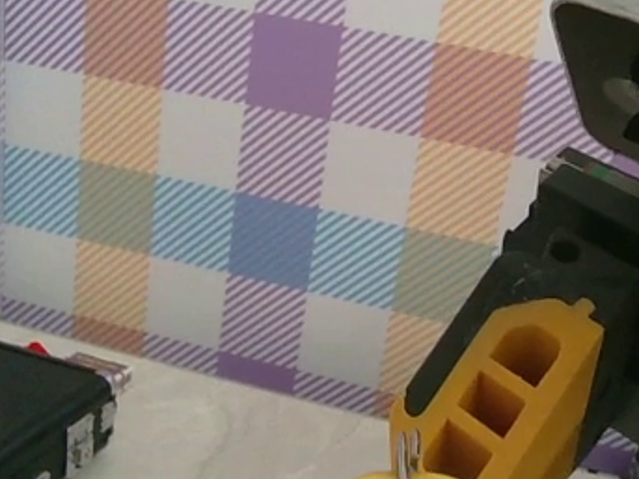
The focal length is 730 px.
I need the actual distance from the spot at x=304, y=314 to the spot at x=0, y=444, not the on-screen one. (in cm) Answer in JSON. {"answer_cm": 34.9}
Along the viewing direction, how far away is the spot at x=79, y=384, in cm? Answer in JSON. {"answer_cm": 54.7}
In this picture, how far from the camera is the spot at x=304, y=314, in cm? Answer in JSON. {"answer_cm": 76.4}
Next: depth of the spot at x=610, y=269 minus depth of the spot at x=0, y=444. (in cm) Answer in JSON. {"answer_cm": -33.2}
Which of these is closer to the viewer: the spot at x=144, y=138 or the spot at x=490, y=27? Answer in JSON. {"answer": "spot at x=490, y=27"}
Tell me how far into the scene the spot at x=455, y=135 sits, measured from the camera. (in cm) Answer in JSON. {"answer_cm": 67.5}
